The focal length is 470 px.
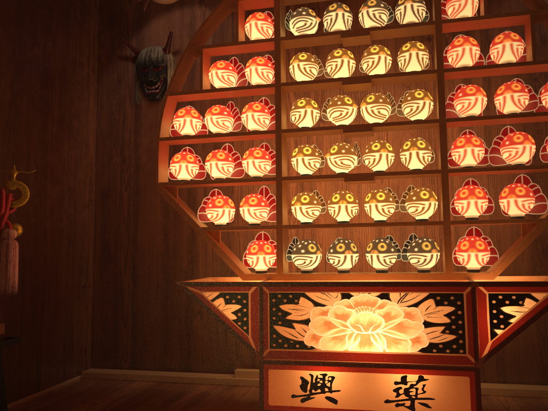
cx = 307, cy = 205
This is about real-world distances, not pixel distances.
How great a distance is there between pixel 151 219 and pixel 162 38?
3.81ft

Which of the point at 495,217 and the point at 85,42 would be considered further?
the point at 85,42

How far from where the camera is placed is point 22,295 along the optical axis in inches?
96.1

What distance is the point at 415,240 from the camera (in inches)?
80.5

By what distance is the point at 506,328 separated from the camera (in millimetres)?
1801

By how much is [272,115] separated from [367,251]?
810mm

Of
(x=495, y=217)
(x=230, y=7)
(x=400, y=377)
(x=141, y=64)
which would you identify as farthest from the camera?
(x=141, y=64)

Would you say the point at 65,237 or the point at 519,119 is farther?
the point at 65,237

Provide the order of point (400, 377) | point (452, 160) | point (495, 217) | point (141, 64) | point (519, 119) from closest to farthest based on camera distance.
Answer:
point (400, 377), point (519, 119), point (452, 160), point (495, 217), point (141, 64)

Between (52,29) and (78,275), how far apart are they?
1.45 meters

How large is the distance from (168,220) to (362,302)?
151 centimetres

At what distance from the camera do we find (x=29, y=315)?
248cm

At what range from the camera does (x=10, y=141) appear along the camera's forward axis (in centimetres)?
240

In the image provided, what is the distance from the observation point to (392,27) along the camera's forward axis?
2114 mm

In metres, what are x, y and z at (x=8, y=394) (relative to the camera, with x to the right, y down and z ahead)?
(-1.47, 0.94, 2.34)

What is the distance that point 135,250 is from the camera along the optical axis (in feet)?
9.71

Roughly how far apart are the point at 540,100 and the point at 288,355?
5.12ft

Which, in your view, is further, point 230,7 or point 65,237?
point 65,237

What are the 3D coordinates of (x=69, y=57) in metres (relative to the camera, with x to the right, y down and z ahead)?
(-1.43, -0.89, 2.85)

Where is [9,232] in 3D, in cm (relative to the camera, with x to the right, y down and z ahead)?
(-105, 10, 167)

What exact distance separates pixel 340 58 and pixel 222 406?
1.74 meters

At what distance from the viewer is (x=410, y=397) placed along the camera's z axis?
185 centimetres

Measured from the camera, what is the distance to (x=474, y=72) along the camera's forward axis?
206 centimetres
